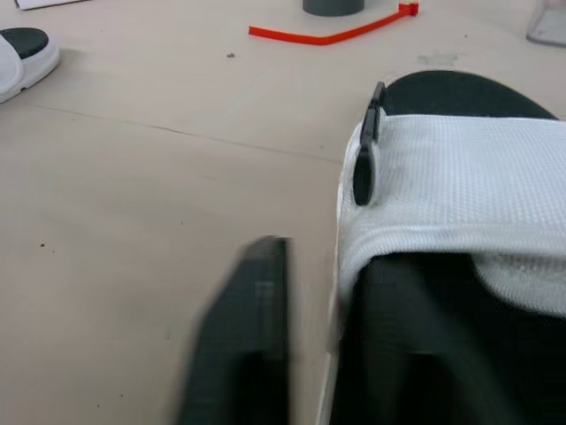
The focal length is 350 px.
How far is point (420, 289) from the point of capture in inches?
2.73

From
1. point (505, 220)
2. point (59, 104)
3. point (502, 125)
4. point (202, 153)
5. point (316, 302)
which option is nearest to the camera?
point (505, 220)

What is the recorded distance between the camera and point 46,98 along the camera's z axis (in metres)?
0.245

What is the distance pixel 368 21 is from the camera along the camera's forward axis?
0.296 meters

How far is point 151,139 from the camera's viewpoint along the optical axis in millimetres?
197

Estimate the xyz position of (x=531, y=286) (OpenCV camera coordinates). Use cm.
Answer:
(6.3, 1.8, 8.7)

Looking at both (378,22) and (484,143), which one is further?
(378,22)

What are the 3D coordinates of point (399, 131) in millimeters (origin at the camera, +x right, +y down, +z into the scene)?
(43, -32, 129)

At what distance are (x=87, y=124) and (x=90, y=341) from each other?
154mm

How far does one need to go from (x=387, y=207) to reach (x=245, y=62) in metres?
0.209

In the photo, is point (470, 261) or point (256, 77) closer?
point (470, 261)

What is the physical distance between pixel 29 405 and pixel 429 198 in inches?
5.06

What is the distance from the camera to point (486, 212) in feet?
0.290

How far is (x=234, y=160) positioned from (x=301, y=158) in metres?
0.034

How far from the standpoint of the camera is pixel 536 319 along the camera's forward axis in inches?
3.47

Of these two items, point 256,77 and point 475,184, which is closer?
point 475,184

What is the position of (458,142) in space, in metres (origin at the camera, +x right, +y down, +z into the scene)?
(0.062, -0.026, 0.121)

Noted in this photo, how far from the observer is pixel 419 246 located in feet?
0.263

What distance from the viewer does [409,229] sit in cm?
8.4

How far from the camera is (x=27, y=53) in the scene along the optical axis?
26.1cm

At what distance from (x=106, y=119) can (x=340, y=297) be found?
198mm

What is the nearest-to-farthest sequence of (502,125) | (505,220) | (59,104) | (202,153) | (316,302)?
(505,220), (316,302), (502,125), (202,153), (59,104)

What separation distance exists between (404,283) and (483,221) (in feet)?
0.107
